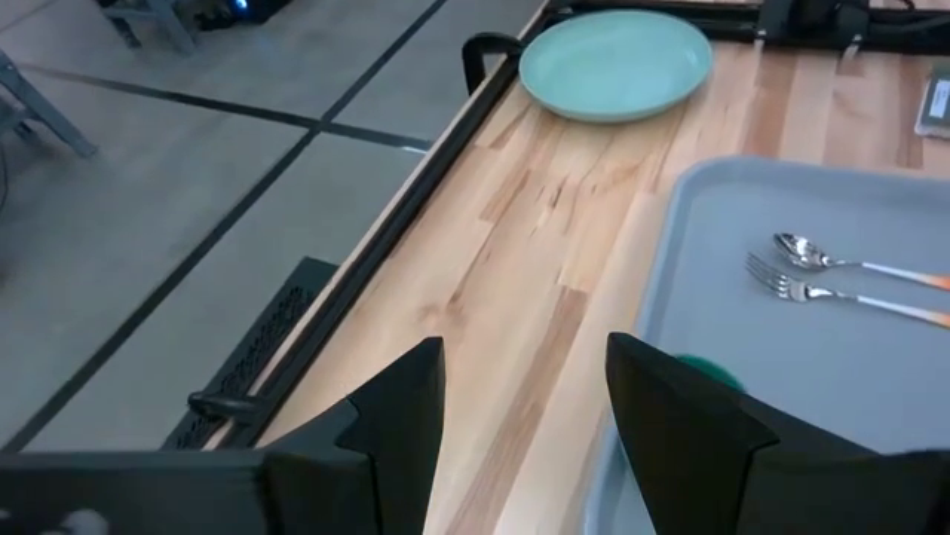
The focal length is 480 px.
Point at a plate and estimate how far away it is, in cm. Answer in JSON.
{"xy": [615, 64], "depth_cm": 69.3}
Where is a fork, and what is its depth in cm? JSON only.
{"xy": [787, 287], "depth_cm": 43.6}
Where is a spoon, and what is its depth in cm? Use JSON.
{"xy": [799, 251], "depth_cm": 44.7}
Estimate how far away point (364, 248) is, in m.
0.54
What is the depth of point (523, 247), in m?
0.52
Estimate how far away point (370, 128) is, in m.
2.30
